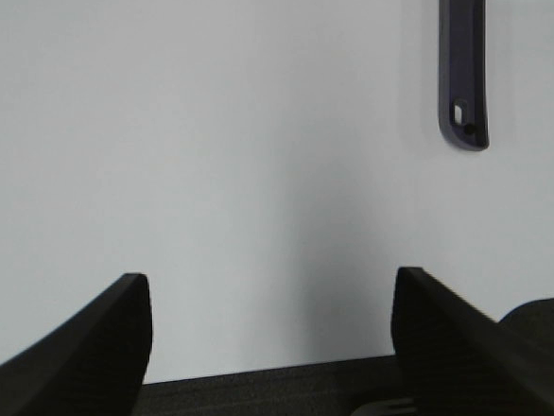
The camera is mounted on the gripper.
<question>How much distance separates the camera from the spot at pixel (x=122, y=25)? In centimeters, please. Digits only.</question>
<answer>37.9</answer>
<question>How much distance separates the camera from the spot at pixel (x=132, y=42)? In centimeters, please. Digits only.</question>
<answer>37.6</answer>
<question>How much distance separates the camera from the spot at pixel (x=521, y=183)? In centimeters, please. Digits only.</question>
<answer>35.2</answer>
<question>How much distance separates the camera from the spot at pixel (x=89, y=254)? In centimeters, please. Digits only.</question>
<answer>35.8</answer>
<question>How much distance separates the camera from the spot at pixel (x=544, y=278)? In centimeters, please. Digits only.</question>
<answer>34.4</answer>
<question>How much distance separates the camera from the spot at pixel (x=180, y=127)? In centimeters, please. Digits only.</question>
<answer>36.6</answer>
